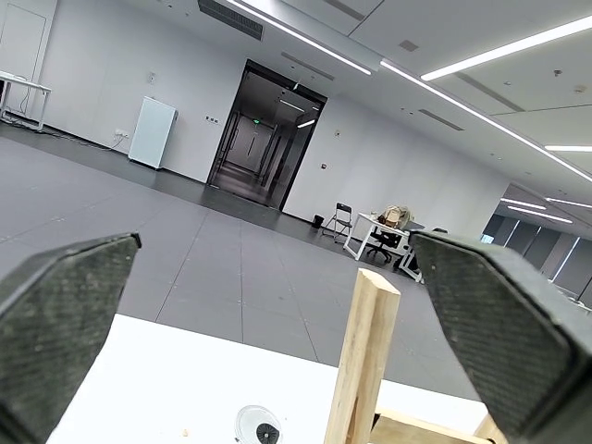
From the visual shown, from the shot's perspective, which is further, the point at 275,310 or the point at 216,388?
the point at 275,310

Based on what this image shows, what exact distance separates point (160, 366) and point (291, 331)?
5.642ft

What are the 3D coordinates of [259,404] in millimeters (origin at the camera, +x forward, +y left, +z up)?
(346, 37, -215)

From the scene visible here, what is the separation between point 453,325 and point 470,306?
0.033ft

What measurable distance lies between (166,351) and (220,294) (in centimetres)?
175.4

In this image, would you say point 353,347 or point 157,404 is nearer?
point 353,347

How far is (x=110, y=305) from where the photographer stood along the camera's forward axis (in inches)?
3.12

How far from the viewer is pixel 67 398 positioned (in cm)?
6.3

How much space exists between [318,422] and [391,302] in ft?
0.869

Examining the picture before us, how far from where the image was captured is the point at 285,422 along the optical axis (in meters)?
0.337

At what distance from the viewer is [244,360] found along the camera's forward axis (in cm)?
40.7

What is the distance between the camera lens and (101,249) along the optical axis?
2.93 inches

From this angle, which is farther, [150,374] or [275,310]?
[275,310]

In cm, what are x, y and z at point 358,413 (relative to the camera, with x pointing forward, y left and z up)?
(19.0, -4.7, -12.4)

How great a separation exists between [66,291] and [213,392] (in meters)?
0.334

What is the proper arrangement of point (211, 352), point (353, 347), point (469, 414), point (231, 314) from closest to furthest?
point (353, 347)
point (211, 352)
point (469, 414)
point (231, 314)

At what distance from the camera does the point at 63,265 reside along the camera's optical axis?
0.061 m

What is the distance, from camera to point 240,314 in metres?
1.920

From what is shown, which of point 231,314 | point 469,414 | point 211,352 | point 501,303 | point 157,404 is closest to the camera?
point 501,303

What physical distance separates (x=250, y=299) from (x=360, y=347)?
204.2 centimetres

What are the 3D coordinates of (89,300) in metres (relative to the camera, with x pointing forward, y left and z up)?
(0.070, 0.050, -0.018)

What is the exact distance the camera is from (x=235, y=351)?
414 mm

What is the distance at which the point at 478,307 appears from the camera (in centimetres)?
6.4
